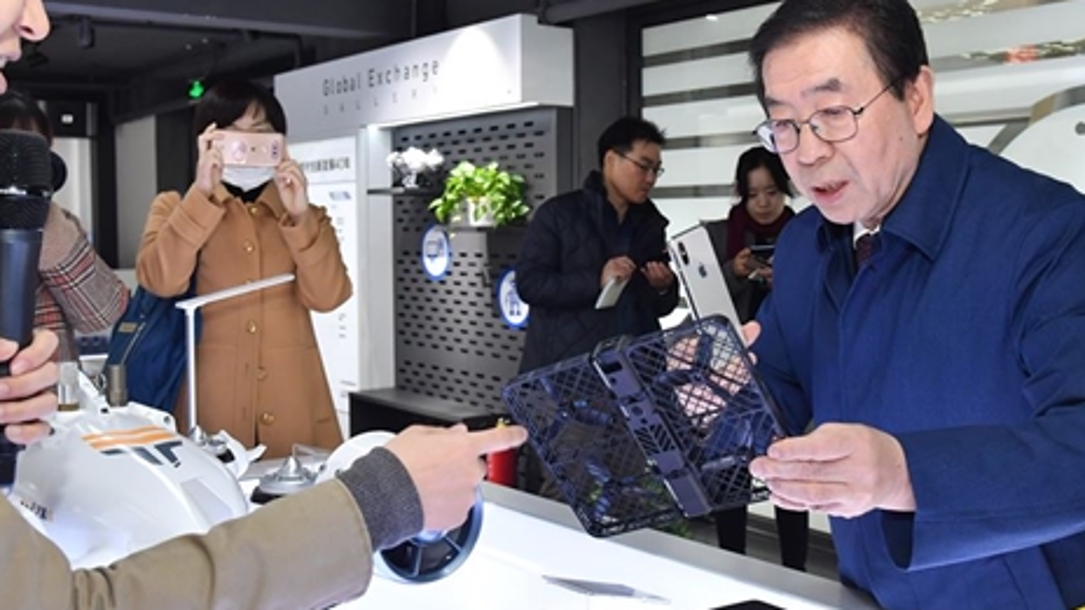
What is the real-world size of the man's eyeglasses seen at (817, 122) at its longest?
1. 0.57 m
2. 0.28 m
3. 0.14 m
3. 0.14 m
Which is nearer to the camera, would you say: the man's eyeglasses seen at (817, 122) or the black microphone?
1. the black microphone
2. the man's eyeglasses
1. the black microphone
